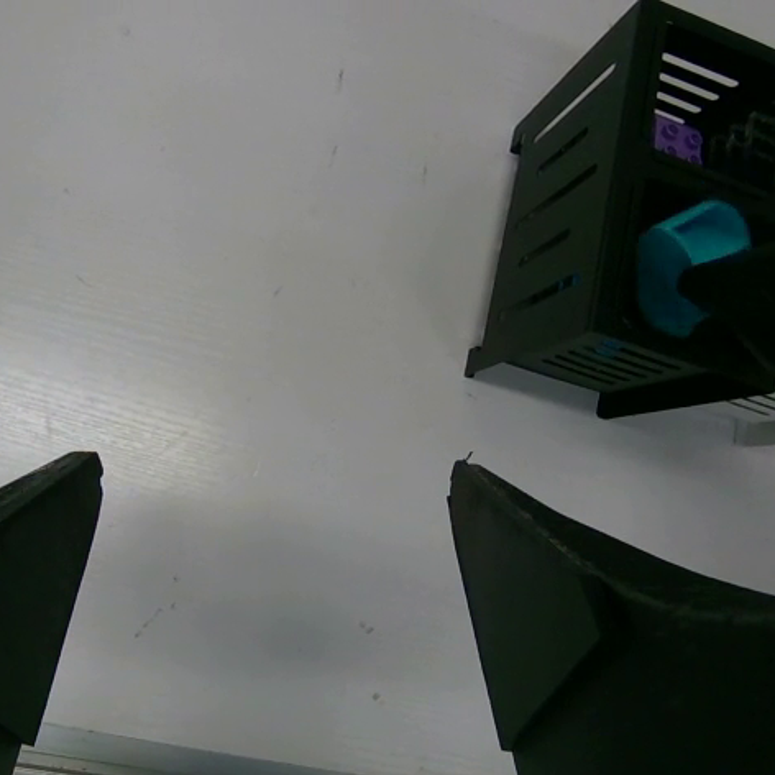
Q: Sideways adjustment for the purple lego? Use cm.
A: Looks like 23 cm to the right.
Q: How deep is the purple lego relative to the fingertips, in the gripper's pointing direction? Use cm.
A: 28 cm along the approach axis.
